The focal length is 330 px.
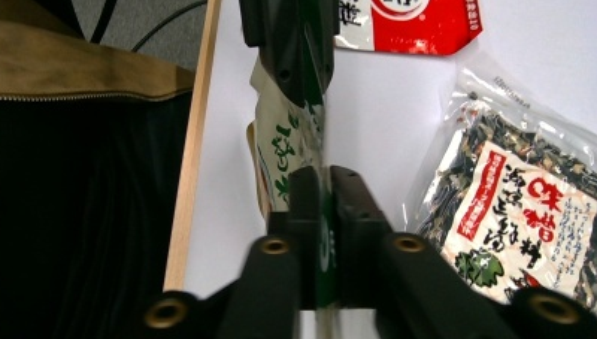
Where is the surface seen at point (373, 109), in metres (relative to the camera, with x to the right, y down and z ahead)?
(0.064, -0.051, 0.277)

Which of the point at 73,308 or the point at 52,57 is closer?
the point at 73,308

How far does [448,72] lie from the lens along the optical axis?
296 millimetres

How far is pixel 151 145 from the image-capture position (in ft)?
1.079

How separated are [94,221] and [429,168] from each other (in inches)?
11.09

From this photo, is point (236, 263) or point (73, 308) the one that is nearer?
point (236, 263)

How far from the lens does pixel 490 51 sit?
0.308 m

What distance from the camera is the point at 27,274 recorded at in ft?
0.742

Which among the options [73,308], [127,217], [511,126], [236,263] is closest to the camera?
[236,263]

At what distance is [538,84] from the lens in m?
0.304

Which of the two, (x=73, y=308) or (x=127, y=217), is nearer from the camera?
(x=73, y=308)

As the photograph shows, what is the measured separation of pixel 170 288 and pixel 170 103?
21.2cm

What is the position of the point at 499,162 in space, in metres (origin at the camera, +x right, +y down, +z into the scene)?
(0.158, -0.006, 0.257)

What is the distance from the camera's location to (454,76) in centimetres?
29.6

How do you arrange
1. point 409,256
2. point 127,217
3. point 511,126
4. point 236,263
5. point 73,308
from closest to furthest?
1. point 409,256
2. point 236,263
3. point 73,308
4. point 511,126
5. point 127,217

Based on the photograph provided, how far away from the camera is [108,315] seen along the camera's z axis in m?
0.267

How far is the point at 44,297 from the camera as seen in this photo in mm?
235

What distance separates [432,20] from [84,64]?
0.331 metres

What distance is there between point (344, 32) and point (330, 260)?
0.261m

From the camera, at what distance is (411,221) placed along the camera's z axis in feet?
0.775

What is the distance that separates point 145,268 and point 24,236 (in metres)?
0.094

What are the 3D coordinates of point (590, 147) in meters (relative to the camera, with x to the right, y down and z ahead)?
(0.245, -0.019, 0.274)

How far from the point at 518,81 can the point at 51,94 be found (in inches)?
16.13
